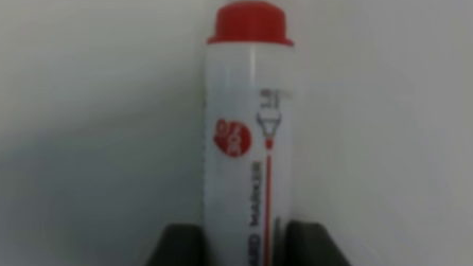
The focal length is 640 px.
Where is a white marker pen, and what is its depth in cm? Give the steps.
Position in the image: (244, 164)
Edges: (204, 182), (290, 183)
Size in the image = sqrt((290 - 204)^2 + (183 - 182)^2) = 86 px
Real size: about 1.5 cm
Depth = focal length * real size / size in the image = 640 * 1.5 / 86 = 11.2 cm
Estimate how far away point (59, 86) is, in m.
0.120
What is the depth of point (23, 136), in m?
0.119
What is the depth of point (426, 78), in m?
0.125
